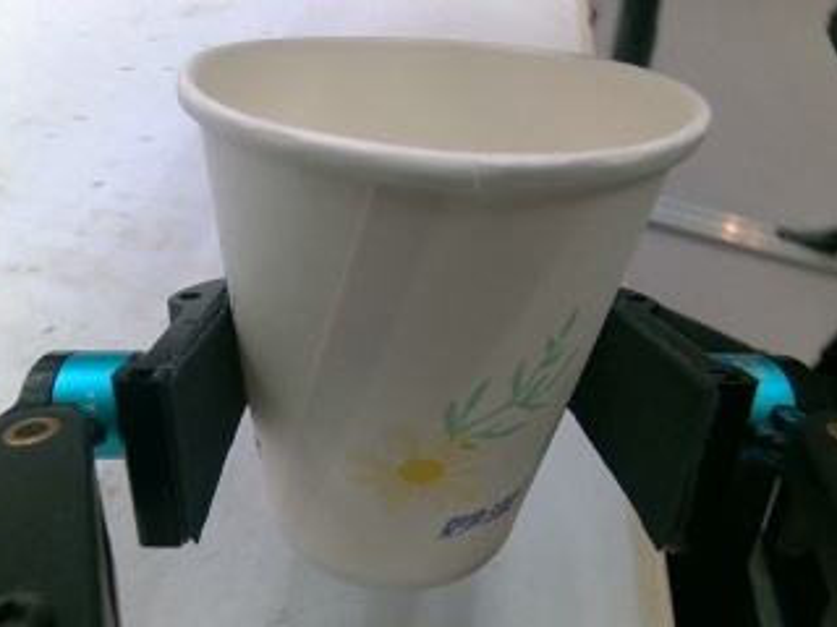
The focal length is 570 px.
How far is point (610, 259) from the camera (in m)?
0.068
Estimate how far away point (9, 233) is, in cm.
20.1
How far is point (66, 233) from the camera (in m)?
0.202
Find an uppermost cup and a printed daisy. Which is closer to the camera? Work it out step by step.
Uppermost cup: at (464, 116), depth ≈ 10.5 cm
Printed daisy: at (419, 474), depth ≈ 7.8 cm
Comparison: 7.8 < 10.5
Closer to the camera: printed daisy
